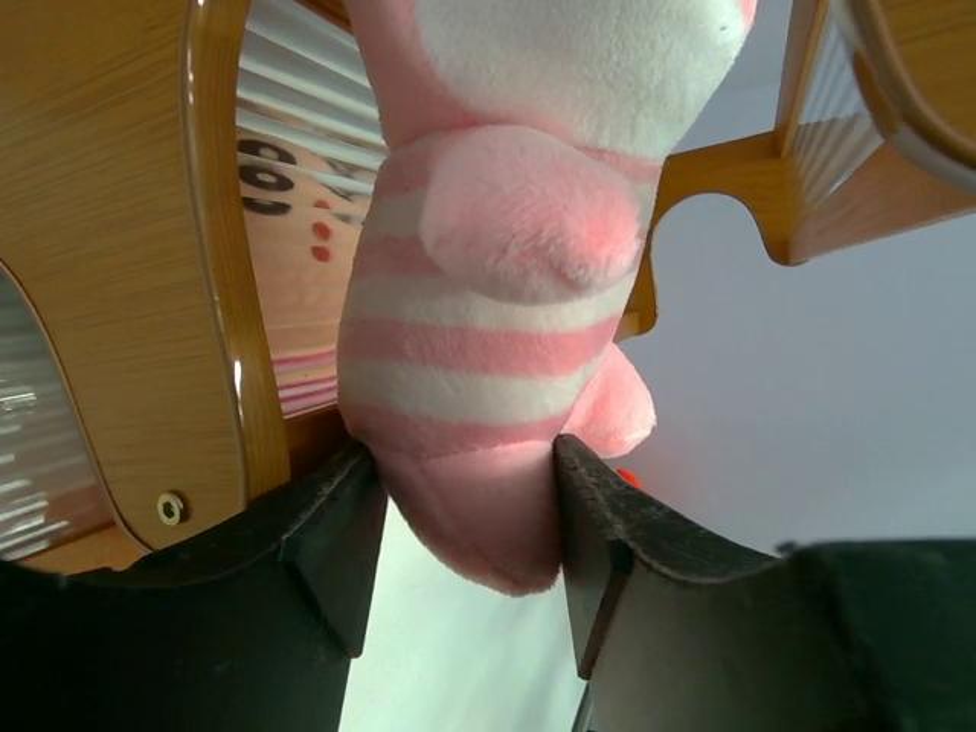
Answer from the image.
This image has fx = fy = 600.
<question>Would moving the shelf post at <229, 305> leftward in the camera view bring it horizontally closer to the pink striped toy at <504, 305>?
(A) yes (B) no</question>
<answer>B</answer>
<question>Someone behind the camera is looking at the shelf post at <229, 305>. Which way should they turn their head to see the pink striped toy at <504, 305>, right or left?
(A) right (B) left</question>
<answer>A</answer>
